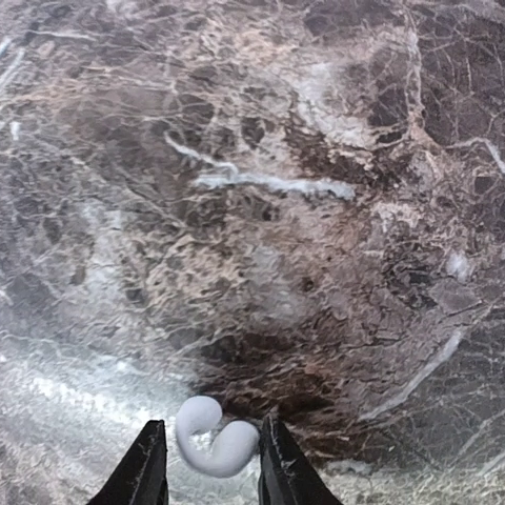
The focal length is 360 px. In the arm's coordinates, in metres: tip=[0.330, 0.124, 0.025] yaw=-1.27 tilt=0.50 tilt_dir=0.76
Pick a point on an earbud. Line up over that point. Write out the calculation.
Earbud: at (217, 445)
Where the gripper would land: (222, 417)
Error right in the image ≈ 0.000 m
Error up in the image ≈ -0.008 m
Image right, in the arm's axes = (cos(yaw), sin(yaw)) = (cos(-1.27), sin(-1.27)) = (0.296, -0.955)
Image up, in the arm's axes = (-sin(yaw), cos(yaw)) = (0.955, 0.296)
Move = error right × image right + error up × image up = 0.000 × (0.296, -0.955) + (-0.008) × (0.955, 0.296) = (-0.008, -0.002) m
New position = tip + move = (0.330, 0.124) + (-0.008, -0.002) = (0.322, 0.122) m
Distance to move = √((-0.008)² + (-0.002)²) = 0.008 m
Lined up already (within 0.02 m)? 0.008 < 0.02, so yes
